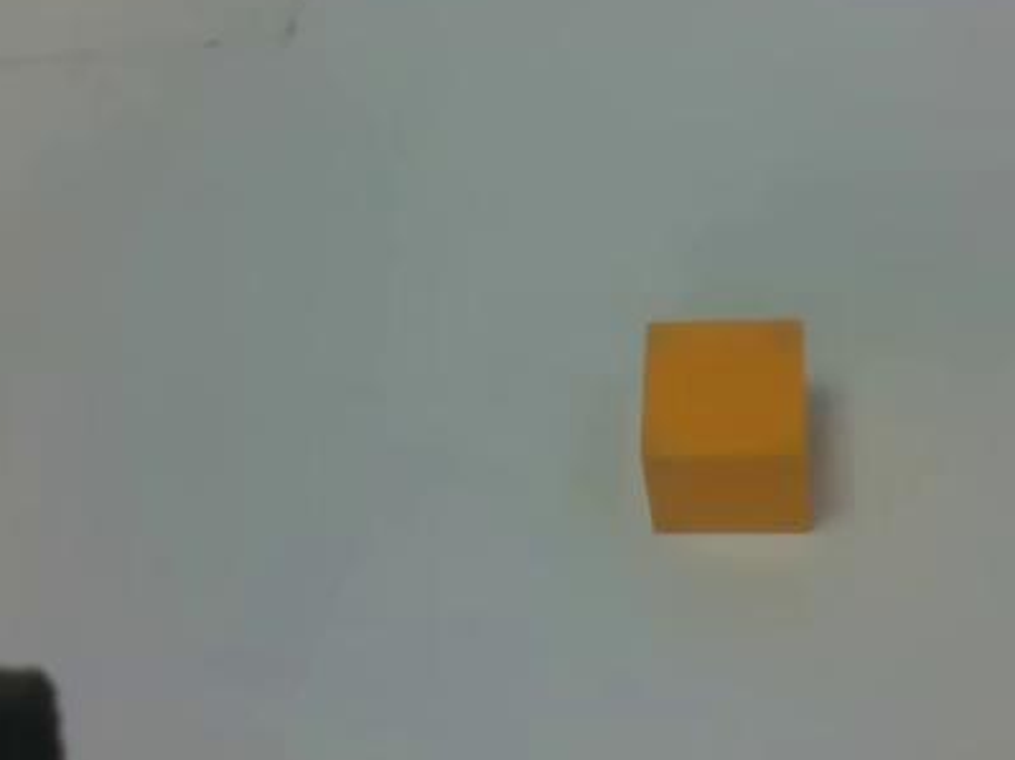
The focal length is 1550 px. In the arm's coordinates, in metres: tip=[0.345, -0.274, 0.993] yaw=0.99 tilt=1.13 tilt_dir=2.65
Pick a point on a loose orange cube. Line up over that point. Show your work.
Loose orange cube: pixel (731, 428)
Where the gripper would land: below the image
Offset right in the image ~ 0.019 m
Offset up in the image ~ 0.177 m
Image right, in the arm's axes = (cos(yaw), sin(yaw)) = (cos(0.99), sin(0.99)) = (0.549, 0.836)
Image up, in the arm's axes = (-sin(yaw), cos(yaw)) = (-0.836, 0.549)
Move = offset right * image right + offset up * image up = 0.019 * (0.549, 0.836) + 0.177 * (-0.836, 0.549) = (-0.138, 0.113) m
New position = tip + move = (0.345, -0.274) + (-0.138, 0.113) = (0.207, -0.161) m
Length of the move = sqrt((-0.138)**2 + 0.113**2) = 0.178 m
Lined up before moving (within 0.02 m)? 0.178 >= 0.02, so no
